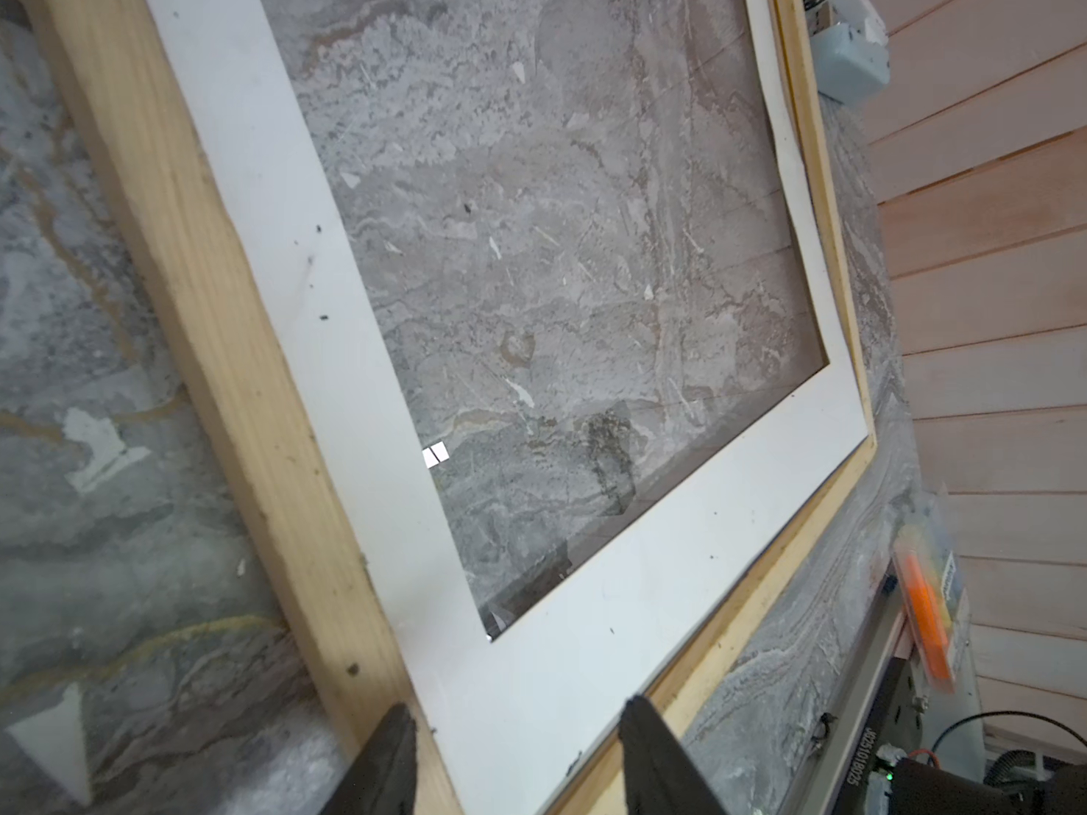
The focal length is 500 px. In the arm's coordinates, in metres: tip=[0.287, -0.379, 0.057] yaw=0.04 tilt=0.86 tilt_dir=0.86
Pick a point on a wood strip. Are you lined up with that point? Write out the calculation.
Wood strip: pixel (210, 296)
Where the gripper would land if lowered vertically: (417, 679)
Offset right in the image ≈ -0.051 m
Offset up in the image ≈ 0.076 m
Image right, in the arm's axes = (cos(yaw), sin(yaw)) = (cos(0.04), sin(0.04)) = (0.999, 0.040)
Image up, in the arm's axes = (-sin(yaw), cos(yaw)) = (-0.040, 0.999)
Move = offset right · image right + offset up · image up = -0.051 · (0.999, 0.040) + 0.076 · (-0.040, 0.999) = (-0.054, 0.074) m
New position = tip + move = (0.287, -0.379) + (-0.054, 0.074) = (0.233, -0.305) m
Length of the move = √((-0.054)² + 0.074²) = 0.092 m
Lined up (within 0.02 m)? 0.092 ≥ 0.02, so no
